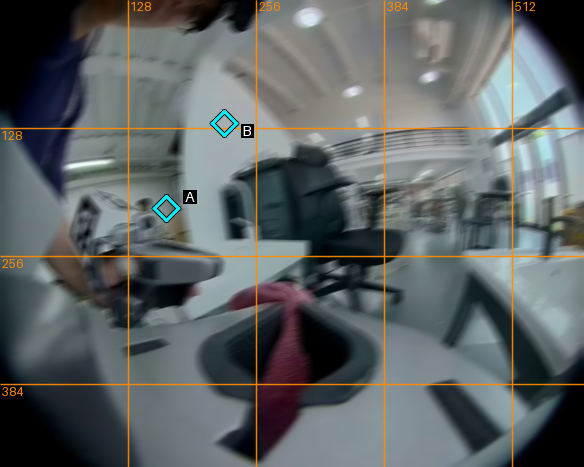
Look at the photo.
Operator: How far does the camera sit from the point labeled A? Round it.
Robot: 3.0 m
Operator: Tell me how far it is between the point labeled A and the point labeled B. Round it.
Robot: 2.9 m
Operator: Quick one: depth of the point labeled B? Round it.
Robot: 1.7 m
